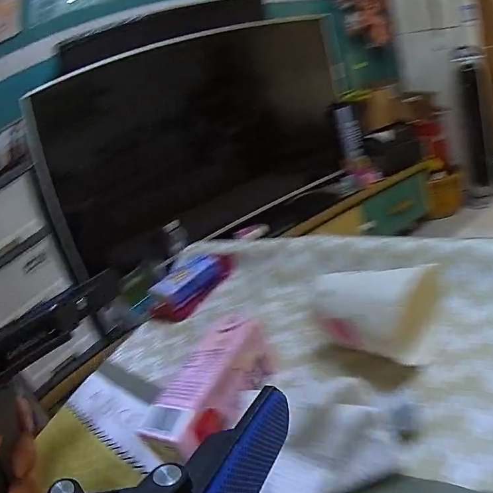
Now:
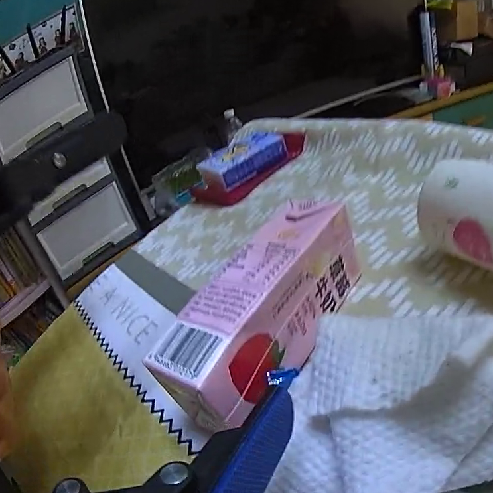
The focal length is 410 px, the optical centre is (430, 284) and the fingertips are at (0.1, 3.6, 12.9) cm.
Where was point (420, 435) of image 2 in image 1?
[307, 456]
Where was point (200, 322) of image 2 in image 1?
[170, 403]
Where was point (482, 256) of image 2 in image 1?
[357, 342]
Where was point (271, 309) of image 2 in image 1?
[215, 393]
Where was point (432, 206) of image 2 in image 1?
[319, 311]
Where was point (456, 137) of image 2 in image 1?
[342, 248]
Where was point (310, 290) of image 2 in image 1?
[240, 378]
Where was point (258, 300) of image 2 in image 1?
[206, 387]
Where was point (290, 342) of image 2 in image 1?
[229, 412]
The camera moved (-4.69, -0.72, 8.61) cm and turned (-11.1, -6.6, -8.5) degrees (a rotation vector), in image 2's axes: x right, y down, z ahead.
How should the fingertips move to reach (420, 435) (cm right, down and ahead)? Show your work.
In image 1: (307, 456)
Lens distortion: too large to triangulate
Depth ≈ 12.2 cm
Right of the camera ≈ -0.3 cm
Down from the camera ≈ 4.7 cm
Offset = (right, down, depth) - fingertips = (-0.3, 4.7, 12.2) - (0.1, 3.6, 12.9) = (-0.4, 1.1, -0.7) cm
Between the fingers? yes
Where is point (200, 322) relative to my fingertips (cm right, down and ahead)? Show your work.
In image 1: (170, 403)
Lens distortion: too large to triangulate
Depth ≈ 14.5 cm
Right of the camera ≈ -9.2 cm
Down from the camera ≈ 1.5 cm
Offset = (right, down, depth) - fingertips = (-9.2, 1.5, 14.5) - (0.1, 3.6, 12.9) = (-9.3, -2.1, 1.6) cm
Between the fingers? no
